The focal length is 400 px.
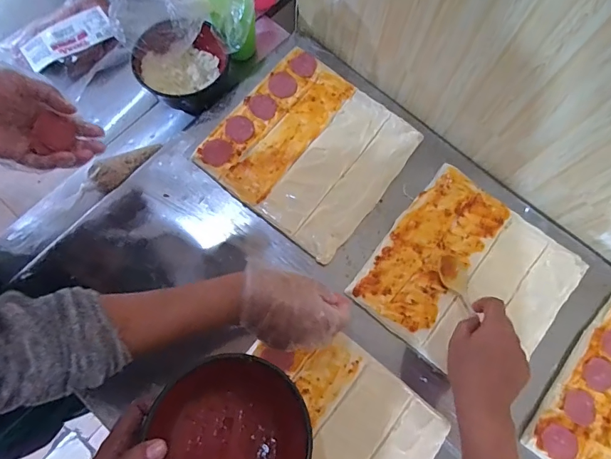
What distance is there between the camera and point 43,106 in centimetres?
43.8

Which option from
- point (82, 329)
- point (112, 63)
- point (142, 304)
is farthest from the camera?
point (112, 63)

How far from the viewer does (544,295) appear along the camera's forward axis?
54.9cm

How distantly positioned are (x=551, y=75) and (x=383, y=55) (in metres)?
0.235

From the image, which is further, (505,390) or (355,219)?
(355,219)

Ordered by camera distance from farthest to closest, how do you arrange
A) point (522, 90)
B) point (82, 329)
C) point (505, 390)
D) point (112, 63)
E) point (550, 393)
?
1. point (112, 63)
2. point (550, 393)
3. point (522, 90)
4. point (505, 390)
5. point (82, 329)

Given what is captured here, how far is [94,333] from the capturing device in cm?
32.4

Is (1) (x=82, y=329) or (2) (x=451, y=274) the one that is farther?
(2) (x=451, y=274)

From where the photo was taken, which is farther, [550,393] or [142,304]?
[550,393]

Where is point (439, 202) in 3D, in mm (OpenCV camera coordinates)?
(192, -39, 582)

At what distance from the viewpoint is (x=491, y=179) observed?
0.616m

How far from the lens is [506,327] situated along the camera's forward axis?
0.453 meters

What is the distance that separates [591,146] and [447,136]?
199 millimetres

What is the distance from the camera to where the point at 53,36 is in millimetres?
644

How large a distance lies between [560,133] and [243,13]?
1.414 ft

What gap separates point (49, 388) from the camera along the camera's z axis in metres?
0.312

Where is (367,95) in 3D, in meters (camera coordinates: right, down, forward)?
(0.096, -0.206, 0.624)

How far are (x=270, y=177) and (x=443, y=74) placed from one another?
273mm

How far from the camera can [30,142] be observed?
43.6 centimetres

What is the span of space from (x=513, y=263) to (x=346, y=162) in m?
0.273

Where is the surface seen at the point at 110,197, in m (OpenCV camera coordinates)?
(-0.274, -0.045, 0.569)

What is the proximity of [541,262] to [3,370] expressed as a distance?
60.9 cm

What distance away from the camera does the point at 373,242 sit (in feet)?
1.914
